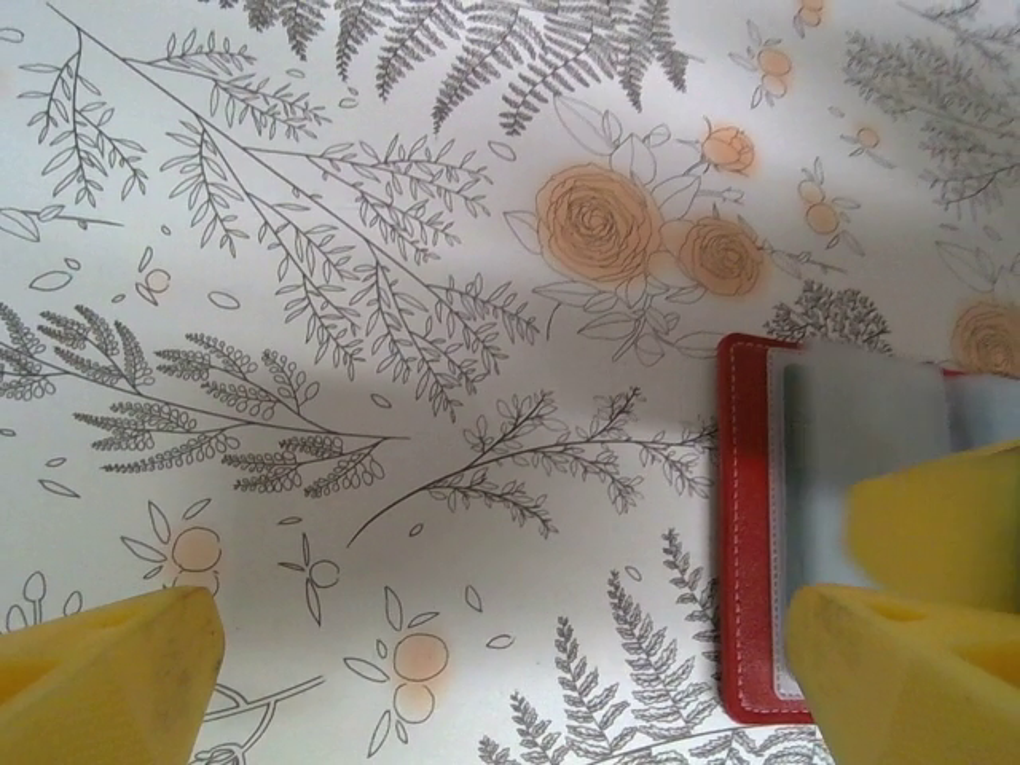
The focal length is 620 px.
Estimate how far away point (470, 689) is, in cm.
14.9
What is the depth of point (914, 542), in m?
0.10
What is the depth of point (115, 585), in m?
0.14
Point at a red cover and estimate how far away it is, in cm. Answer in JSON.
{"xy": [745, 577], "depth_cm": 16.4}
